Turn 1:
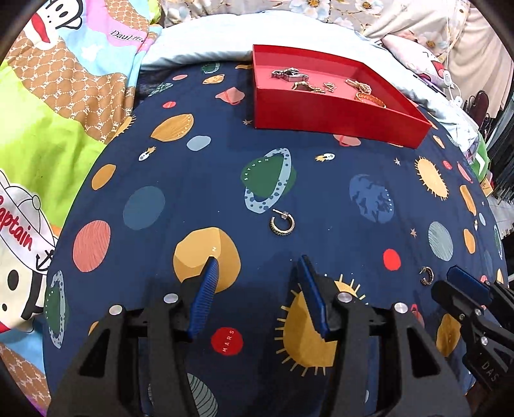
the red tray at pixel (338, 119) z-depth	185 mm
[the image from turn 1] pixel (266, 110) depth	179 mm
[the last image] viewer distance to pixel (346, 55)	359 mm
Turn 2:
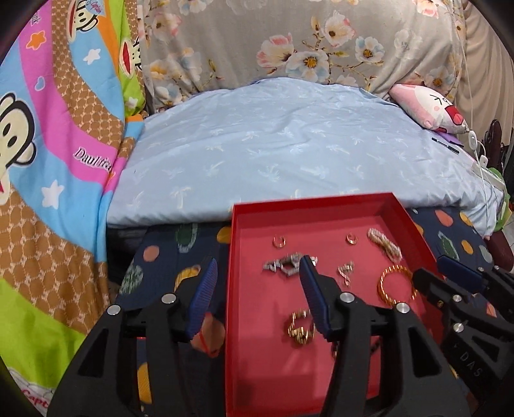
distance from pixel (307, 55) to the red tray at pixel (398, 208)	864 mm
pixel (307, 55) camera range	707 mm
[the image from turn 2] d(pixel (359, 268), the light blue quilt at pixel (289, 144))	285 mm
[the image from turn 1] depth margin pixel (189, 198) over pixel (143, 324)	89 mm
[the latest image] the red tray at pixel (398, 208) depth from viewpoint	234 mm
